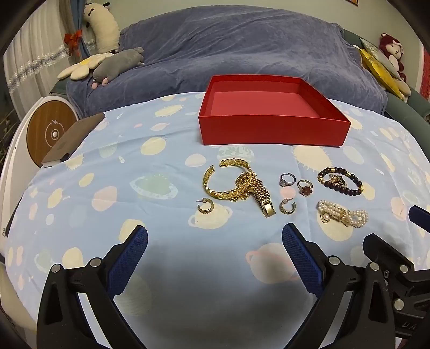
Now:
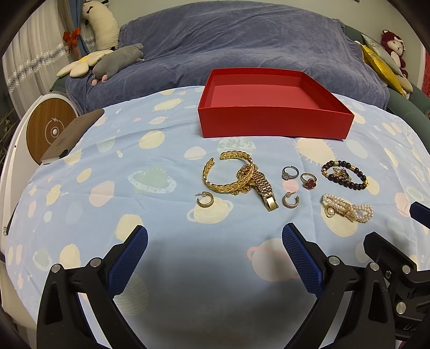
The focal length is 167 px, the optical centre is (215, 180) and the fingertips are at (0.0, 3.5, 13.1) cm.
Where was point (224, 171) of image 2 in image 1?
[224, 178]
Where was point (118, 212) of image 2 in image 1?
[121, 217]
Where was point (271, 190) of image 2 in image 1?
[268, 197]
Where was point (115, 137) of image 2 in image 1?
[117, 142]
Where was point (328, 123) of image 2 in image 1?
[325, 130]
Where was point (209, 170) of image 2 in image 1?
[209, 177]
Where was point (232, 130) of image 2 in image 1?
[231, 138]
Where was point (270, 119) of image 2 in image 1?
[268, 128]
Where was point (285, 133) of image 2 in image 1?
[283, 141]
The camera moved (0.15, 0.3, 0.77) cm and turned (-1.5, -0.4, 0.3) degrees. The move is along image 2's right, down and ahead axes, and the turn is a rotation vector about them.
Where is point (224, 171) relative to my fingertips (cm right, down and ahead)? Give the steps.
Same point in image 1: (224, 178)
Lens distortion: small
Corrected for the turn = (224, 178) rotated by (1.5, 0.4, -0.3) degrees = (225, 174)
Parallax in y = 174 - 171 = 3 px, too small to triangulate
Depth ≈ 19.5 cm
Right of the camera = (x - centre x) * depth / focal length = (224 - 215) * 19.5 / 167 = 1.1 cm
Down from the camera = (y - centre y) * depth / focal length = (171 - 180) * 19.5 / 167 = -1.1 cm
From the fingertips = (right, down, depth) - fingertips = (1.1, -1.1, 19.5) - (0.0, 3.5, 13.1) = (1.1, -4.6, 6.4) cm
Would the fingertips close on that exact spot? no
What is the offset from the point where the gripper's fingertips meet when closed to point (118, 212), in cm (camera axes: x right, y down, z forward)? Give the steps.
Same point in image 1: (121, 217)
Lens distortion: too large to triangulate
Depth ≈ 17.0 cm
Right of the camera ≈ -11.5 cm
Down from the camera ≈ 3.7 cm
From the fingertips = (right, down, depth) - fingertips = (-11.5, 3.7, 17.0) - (0.0, 3.5, 13.1) = (-11.5, 0.2, 3.9) cm
Would the fingertips close on that exact spot? no
